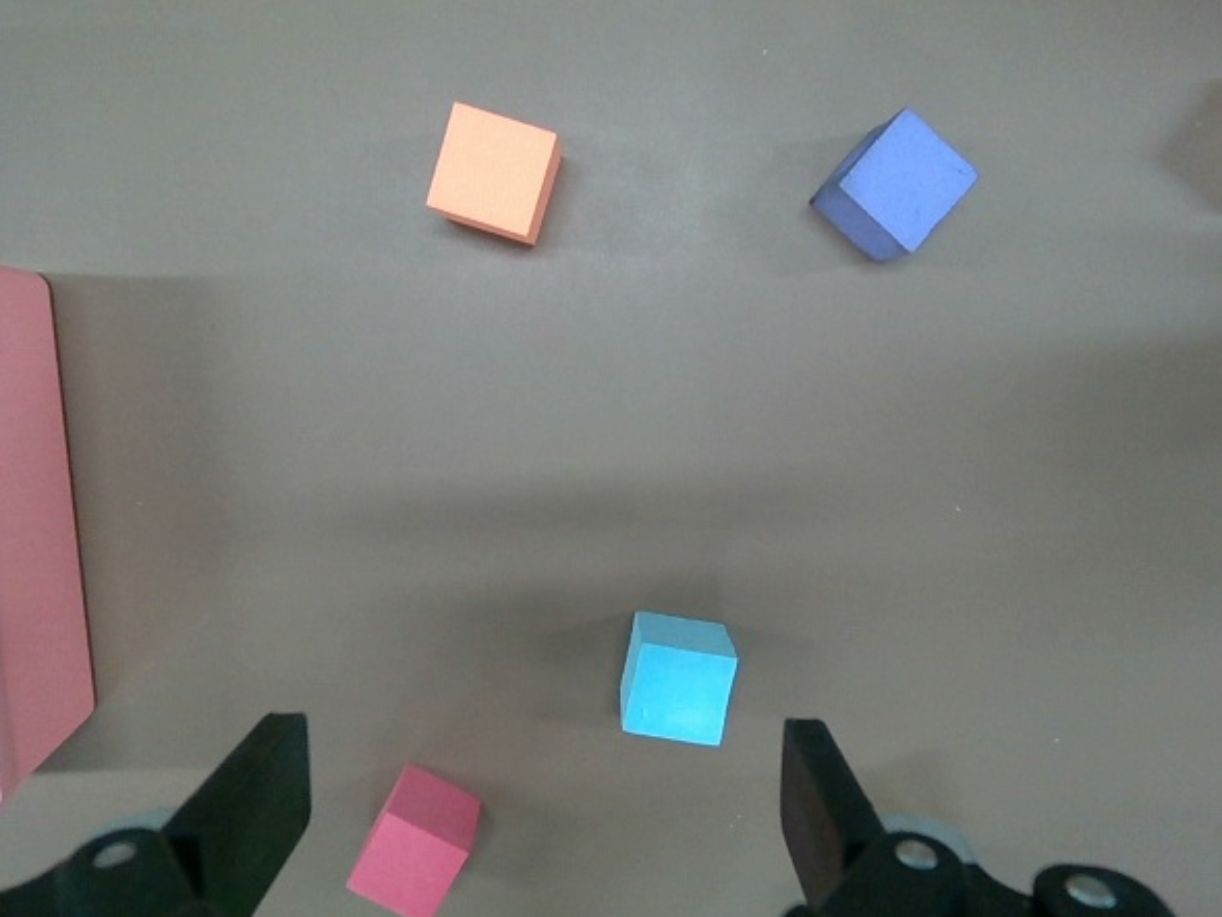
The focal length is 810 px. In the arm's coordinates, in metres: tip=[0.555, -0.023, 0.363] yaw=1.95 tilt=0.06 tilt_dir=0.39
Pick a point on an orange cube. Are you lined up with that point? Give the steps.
Orange cube: pixel (498, 162)
Where the gripper would land: (584, 442)
Offset right in the image ≈ -0.041 m
Offset up in the image ≈ 0.168 m
Image right, in the arm's axes = (cos(yaw), sin(yaw)) = (cos(1.95), sin(1.95)) = (-0.370, 0.929)
Image up, in the arm's axes = (-sin(yaw), cos(yaw)) = (-0.929, -0.370)
Move = offset right · image right + offset up · image up = -0.041 · (-0.370, 0.929) + 0.168 · (-0.929, -0.370) = (-0.141, -0.100) m
Goal = tip + move = (0.555, -0.023) + (-0.141, -0.100) = (0.414, -0.123) m
Length of the move = √((-0.141)² + (-0.100)²) = 0.173 m
Lined up (within 0.02 m)? 0.173 ≥ 0.02, so no
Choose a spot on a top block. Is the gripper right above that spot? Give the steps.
Top block: pixel (899, 183)
Where the gripper would land: (584, 442)
Offset right in the image ≈ 0.183 m
Offset up in the image ≈ 0.153 m
Image right, in the arm's axes = (cos(yaw), sin(yaw)) = (cos(1.95), sin(1.95)) = (-0.370, 0.929)
Image up, in the arm's axes = (-sin(yaw), cos(yaw)) = (-0.929, -0.370)
Move = offset right · image right + offset up · image up = 0.183 · (-0.370, 0.929) + 0.153 · (-0.929, -0.370) = (-0.210, 0.113) m
Goal = tip + move = (0.555, -0.023) + (-0.210, 0.113) = (0.345, 0.090) m
Length of the move = √((-0.210)² + 0.113²) = 0.238 m
Lined up (within 0.02 m)? 0.238 ≥ 0.02, so no
